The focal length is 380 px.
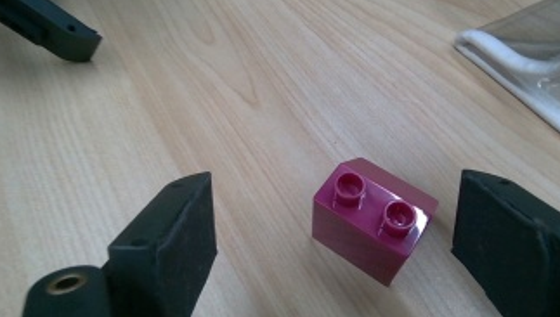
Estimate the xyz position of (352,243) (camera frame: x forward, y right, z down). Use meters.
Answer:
(0.115, 0.023, 0.026)

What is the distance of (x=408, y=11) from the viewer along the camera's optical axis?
201 mm

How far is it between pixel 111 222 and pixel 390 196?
101 millimetres

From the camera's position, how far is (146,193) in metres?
0.149

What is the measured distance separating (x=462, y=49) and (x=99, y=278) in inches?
7.10

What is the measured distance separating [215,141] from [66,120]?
0.224 ft

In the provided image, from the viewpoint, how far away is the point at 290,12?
205mm

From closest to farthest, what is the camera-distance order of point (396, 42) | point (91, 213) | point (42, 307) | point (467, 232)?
point (42, 307) → point (467, 232) → point (91, 213) → point (396, 42)

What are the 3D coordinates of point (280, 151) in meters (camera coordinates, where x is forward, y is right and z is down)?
(0.156, 0.000, -0.003)

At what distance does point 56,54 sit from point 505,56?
0.205 meters

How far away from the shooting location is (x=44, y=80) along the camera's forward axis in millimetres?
187

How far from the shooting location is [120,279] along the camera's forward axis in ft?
0.218

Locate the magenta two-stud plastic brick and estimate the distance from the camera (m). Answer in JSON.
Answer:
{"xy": [375, 217], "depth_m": 0.105}

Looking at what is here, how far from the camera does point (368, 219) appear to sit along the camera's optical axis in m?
0.105

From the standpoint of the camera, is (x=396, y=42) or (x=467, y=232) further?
(x=396, y=42)

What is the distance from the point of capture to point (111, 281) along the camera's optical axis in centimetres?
6.7

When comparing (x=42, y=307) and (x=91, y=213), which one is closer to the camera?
(x=42, y=307)

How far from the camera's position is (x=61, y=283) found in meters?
0.064
